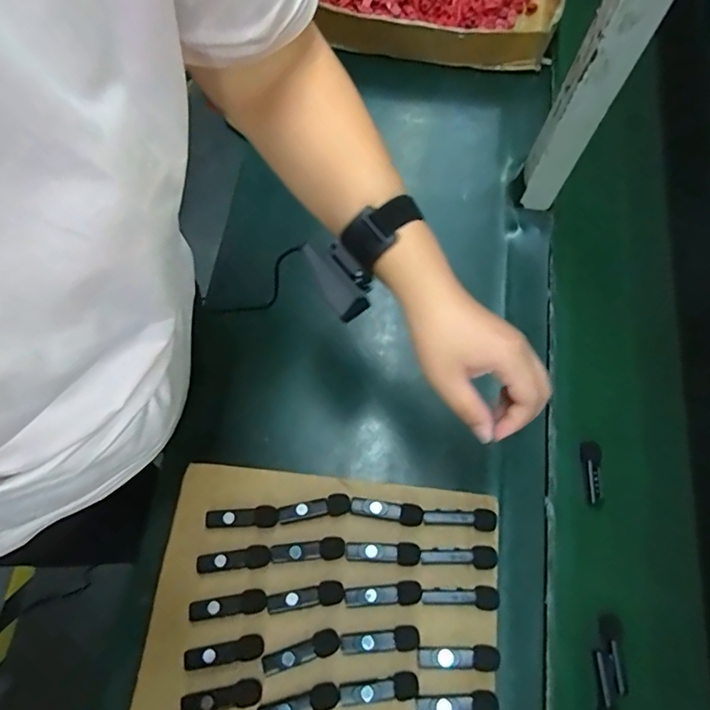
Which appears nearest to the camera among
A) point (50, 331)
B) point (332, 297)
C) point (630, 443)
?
point (50, 331)

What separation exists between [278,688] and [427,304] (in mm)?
334

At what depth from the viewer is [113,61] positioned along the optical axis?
0.23m

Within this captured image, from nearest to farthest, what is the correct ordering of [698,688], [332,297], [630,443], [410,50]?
[332,297]
[698,688]
[630,443]
[410,50]

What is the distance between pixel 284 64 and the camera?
0.37 metres

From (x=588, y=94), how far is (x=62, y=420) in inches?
20.75

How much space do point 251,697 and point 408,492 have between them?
8.24 inches

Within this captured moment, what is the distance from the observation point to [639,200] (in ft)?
2.29

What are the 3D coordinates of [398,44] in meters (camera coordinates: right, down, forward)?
(0.063, -0.448, 0.757)

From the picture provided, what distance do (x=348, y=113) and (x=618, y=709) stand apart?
0.56m

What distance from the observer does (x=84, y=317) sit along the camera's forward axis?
0.909 ft

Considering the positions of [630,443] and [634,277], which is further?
[634,277]

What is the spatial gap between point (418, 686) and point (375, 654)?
4.1 centimetres

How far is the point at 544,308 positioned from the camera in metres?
0.63

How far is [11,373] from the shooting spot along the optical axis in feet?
0.84

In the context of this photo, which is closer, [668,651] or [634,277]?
[668,651]

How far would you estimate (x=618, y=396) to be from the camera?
59.1 cm

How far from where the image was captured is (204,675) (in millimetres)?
430

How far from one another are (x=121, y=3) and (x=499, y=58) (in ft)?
2.10

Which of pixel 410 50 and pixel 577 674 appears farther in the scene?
pixel 410 50

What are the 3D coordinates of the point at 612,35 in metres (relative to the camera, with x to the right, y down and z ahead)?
(0.222, -0.275, 0.452)

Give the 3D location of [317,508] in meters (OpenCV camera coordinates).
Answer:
(-0.034, 0.138, 0.473)

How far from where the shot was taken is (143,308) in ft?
1.03
